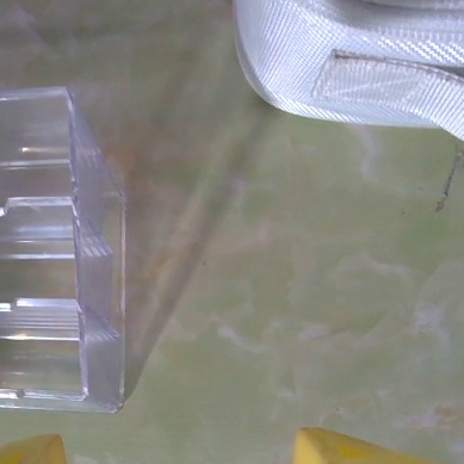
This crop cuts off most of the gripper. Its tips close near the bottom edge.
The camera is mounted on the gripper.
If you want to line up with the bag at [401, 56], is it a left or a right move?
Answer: Right
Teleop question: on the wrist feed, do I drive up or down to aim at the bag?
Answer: Up
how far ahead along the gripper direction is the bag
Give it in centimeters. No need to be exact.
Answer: About 7 centimetres
